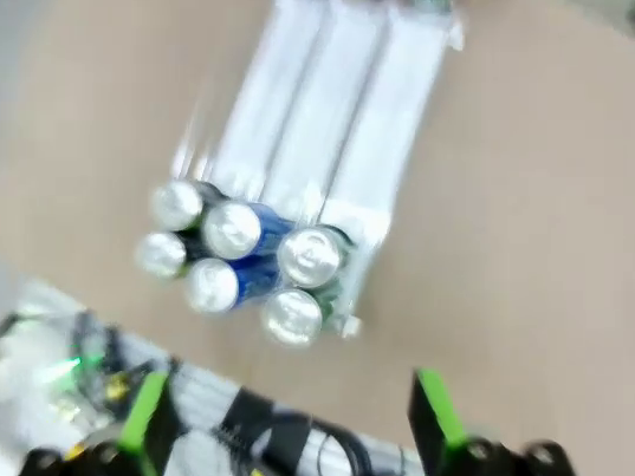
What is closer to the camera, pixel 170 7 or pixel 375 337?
pixel 375 337

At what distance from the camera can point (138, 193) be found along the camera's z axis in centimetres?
54.7

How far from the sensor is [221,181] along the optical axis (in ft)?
1.674

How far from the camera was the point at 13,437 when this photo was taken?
79.4 cm

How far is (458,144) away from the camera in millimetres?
460

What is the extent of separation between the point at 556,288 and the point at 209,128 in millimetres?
460

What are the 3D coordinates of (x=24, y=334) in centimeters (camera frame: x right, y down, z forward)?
(-54.7, 18.1, 66.3)

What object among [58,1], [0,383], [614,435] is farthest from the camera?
[58,1]

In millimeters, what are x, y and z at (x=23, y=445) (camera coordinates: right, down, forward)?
(-715, 508, 791)

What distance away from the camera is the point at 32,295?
0.765 metres

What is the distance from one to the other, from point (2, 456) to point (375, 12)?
3.801 ft

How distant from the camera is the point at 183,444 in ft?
2.264

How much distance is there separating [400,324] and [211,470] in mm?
476

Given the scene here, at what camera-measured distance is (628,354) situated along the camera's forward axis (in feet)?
1.363

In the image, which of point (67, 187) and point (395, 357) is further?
point (67, 187)

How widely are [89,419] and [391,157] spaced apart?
2.321 feet

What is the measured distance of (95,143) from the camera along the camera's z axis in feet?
1.860

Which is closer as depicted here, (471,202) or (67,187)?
(471,202)

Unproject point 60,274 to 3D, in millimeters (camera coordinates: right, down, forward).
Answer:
(-391, 55, 578)

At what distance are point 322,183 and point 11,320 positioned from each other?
746 millimetres

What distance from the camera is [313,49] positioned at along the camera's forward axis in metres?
0.489

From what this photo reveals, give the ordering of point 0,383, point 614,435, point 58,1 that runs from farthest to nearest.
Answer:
point 58,1
point 0,383
point 614,435

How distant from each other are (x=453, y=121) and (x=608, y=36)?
9.87 inches
